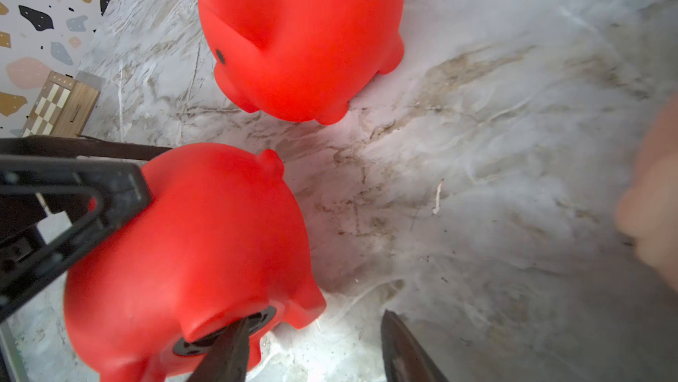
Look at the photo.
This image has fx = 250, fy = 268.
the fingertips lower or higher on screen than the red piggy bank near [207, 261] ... lower
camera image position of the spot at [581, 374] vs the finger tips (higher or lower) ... lower
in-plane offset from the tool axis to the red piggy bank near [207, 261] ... 39 mm left, 25 mm up
